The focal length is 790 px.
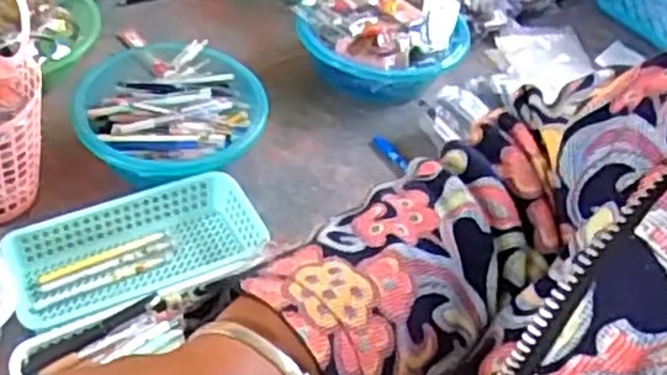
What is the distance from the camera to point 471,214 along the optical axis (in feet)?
1.087

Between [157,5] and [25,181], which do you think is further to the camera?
[157,5]

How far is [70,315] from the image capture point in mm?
769

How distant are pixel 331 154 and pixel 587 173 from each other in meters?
0.705

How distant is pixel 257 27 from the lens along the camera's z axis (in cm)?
121.9

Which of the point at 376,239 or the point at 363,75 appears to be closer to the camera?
the point at 376,239

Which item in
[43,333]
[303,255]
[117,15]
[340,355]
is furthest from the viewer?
[117,15]

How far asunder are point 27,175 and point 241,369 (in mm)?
666

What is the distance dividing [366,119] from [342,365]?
84.7 centimetres

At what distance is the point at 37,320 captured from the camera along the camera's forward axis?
773 mm

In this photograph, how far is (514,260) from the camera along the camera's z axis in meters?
0.335

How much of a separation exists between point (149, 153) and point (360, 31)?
0.351 m

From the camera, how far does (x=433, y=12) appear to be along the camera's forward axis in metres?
1.120

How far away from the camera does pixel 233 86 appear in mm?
982

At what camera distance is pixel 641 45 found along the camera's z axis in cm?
129.4

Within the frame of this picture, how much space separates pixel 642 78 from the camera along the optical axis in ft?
1.122

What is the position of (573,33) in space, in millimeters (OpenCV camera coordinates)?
(371, -241, 1309)

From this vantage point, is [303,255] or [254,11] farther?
[254,11]

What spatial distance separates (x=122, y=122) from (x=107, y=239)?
144 mm

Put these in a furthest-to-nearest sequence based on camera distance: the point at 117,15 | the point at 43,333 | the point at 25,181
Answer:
1. the point at 117,15
2. the point at 25,181
3. the point at 43,333

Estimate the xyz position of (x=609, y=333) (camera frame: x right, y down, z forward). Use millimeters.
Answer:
(63, 34, 193)

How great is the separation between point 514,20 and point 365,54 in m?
0.314

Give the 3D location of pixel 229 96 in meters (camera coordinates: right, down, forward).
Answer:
(-0.128, -0.111, 0.964)
